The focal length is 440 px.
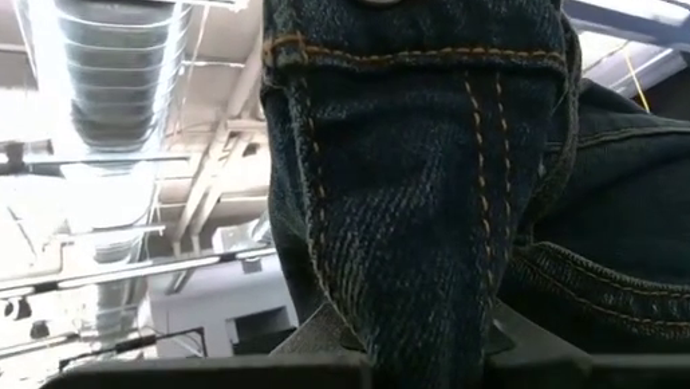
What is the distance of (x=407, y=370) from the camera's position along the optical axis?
2.41 inches

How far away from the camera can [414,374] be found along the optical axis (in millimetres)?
61

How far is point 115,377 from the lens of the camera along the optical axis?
1.39 inches

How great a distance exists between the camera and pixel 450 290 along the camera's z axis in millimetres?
64

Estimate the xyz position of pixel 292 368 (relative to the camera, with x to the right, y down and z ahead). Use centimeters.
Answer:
(-0.4, 1.4, 3.5)

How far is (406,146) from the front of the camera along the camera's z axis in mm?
69

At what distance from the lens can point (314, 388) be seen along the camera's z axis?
0.115 feet

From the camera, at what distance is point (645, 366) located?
1.32 inches

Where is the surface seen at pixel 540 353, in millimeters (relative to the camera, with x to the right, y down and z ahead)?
(26, 21, 56)

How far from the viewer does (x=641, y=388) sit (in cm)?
3.4

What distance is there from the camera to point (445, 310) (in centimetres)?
6.3
